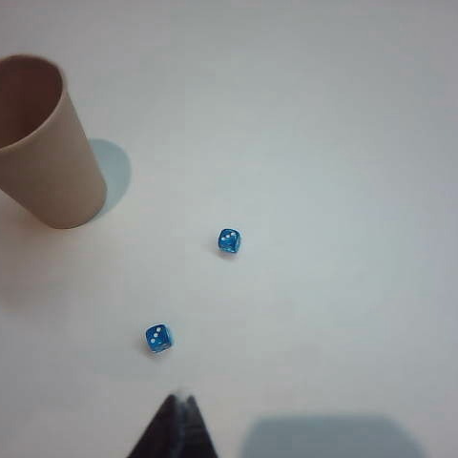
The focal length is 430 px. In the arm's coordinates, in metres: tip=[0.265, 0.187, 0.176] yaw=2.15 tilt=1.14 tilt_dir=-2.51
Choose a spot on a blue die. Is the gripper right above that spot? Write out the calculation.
Blue die: at (159, 339)
Spot straight below the gripper: below the image
Offset right in the image ≈ -0.044 m
Offset up in the image ≈ 0.060 m
Image right, in the arm's axes = (cos(yaw), sin(yaw)) = (cos(2.15), sin(2.15)) = (-0.547, 0.837)
Image up, in the arm's axes = (-sin(yaw), cos(yaw)) = (-0.837, -0.547)
Move = offset right × image right + offset up × image up = -0.044 × (-0.547, 0.837) + 0.060 × (-0.837, -0.547) = (-0.026, -0.070) m
Goal = tip + move = (0.265, 0.187) + (-0.026, -0.070) = (0.239, 0.117) m
Distance to move = √((-0.026)² + (-0.070)²) = 0.075 m
Lined up (within 0.02 m)? 0.075 ≥ 0.02, so no
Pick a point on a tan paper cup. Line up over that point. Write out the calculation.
Tan paper cup: at (9, 119)
Spot straight below the gripper: below the image
Offset right in the image ≈ -0.143 m
Offset up in the image ≈ 0.189 m
Image right, in the arm's axes = (cos(yaw), sin(yaw)) = (cos(2.15), sin(2.15)) = (-0.547, 0.837)
Image up, in the arm's axes = (-sin(yaw), cos(yaw)) = (-0.837, -0.547)
Move = offset right × image right + offset up × image up = -0.143 × (-0.547, 0.837) + 0.189 × (-0.837, -0.547) = (-0.080, -0.223) m
Goal = tip + move = (0.265, 0.187) + (-0.080, -0.223) = (0.185, -0.036) m
Distance to move = √((-0.080)² + (-0.223)²) = 0.237 m
Lined up to begin with (within 0.02 m)? 0.237 ≥ 0.02, so no
